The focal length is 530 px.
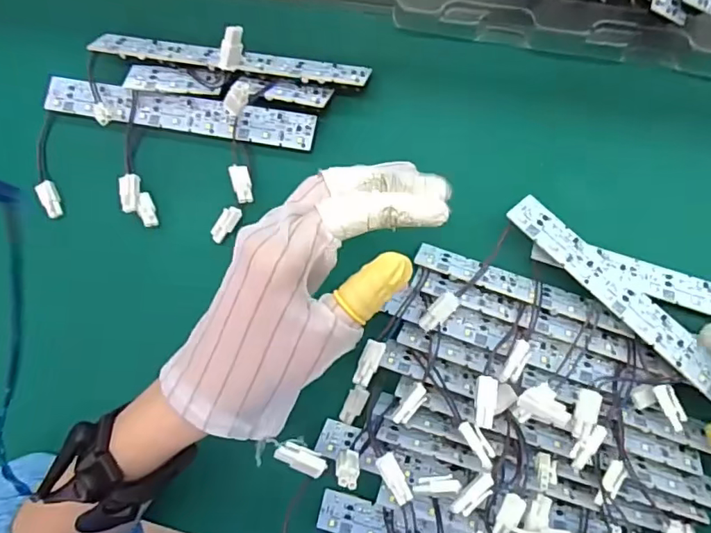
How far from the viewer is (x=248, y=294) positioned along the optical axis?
0.228 meters

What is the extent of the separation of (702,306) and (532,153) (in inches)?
5.62

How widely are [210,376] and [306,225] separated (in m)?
0.077

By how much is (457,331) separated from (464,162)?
116 millimetres

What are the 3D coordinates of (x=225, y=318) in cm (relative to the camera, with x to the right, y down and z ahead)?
(-5.5, 2.2, 23.2)

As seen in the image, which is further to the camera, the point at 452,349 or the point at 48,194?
the point at 48,194

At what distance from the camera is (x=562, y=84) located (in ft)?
1.132

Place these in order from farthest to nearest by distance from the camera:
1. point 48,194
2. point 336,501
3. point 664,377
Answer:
point 48,194
point 336,501
point 664,377

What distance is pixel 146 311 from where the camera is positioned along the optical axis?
472 millimetres

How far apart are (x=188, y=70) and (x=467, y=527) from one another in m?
0.345

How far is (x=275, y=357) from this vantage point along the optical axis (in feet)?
0.751

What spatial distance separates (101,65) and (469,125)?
0.260 meters

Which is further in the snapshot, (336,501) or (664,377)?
(336,501)

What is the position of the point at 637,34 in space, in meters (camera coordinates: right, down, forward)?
(0.179, -0.147, 0.326)

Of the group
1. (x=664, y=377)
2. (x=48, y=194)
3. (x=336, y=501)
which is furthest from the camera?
(x=48, y=194)

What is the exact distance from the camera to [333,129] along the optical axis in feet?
1.186

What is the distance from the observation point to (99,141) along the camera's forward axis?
1.353 feet

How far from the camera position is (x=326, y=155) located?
14.23 inches

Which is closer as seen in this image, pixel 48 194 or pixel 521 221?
pixel 521 221

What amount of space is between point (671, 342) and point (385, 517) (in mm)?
193

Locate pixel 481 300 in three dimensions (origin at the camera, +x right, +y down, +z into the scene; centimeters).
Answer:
(7.7, 2.1, 32.1)

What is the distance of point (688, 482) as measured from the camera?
0.942 ft

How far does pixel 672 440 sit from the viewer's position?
0.289m
